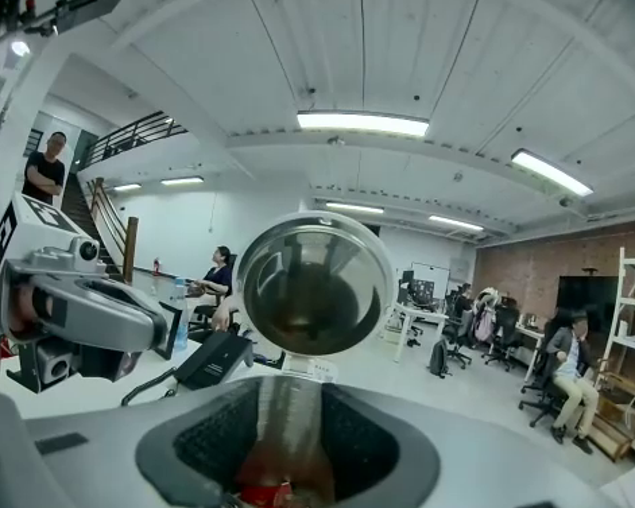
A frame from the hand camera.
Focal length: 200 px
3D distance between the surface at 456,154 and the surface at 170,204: 5.74m
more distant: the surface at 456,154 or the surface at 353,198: the surface at 353,198
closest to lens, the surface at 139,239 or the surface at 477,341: the surface at 477,341
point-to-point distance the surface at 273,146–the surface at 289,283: 3.09m
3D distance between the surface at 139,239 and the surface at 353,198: 5.71m
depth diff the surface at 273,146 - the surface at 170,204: -1.56m
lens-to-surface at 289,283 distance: 0.14m
